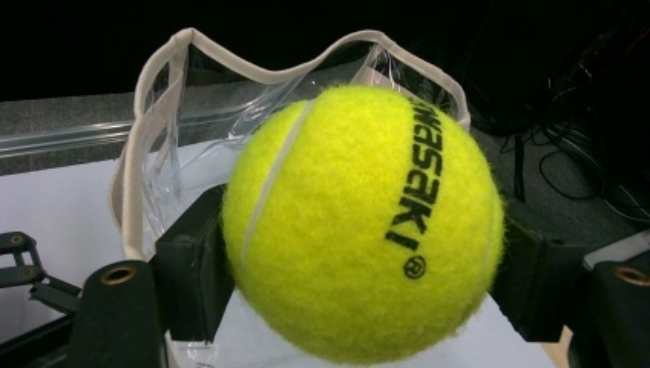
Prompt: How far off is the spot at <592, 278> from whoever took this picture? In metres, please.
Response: roughly 0.066 metres

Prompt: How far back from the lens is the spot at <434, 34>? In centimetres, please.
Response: roughly 142.3 centimetres

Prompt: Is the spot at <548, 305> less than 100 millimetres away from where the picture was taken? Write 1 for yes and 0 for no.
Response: 1

